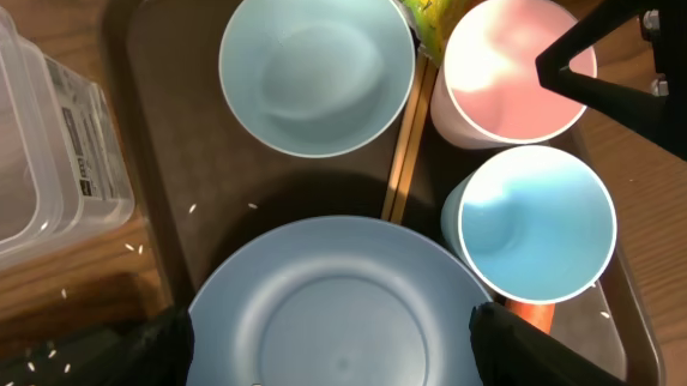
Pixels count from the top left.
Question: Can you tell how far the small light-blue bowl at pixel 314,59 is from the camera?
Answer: The small light-blue bowl at pixel 314,59 sits 28.0 centimeters from the camera.

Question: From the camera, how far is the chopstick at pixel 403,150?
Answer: From the look of it, the chopstick at pixel 403,150 is 27.5 centimeters from the camera.

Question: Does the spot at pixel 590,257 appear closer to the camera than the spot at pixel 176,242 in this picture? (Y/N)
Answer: Y

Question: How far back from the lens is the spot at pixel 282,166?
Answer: In camera coordinates, the spot at pixel 282,166 has a depth of 27.9 centimeters.

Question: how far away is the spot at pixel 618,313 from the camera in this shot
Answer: The spot at pixel 618,313 lies at roughly 27.0 centimeters from the camera.

